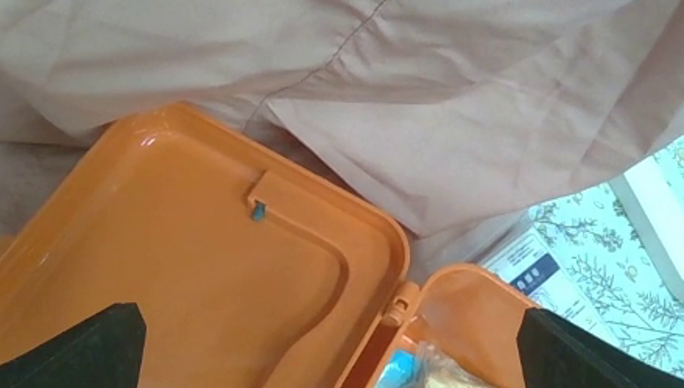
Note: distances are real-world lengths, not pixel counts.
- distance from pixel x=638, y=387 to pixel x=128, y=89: 22.1 centimetres.
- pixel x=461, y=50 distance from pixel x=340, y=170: 10.4 centimetres.
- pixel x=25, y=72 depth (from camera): 23.2 centimetres.
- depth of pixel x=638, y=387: 9.4 centimetres.
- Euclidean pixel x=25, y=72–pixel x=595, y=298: 37.5 centimetres.
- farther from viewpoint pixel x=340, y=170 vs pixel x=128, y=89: Pixel x=340, y=170.
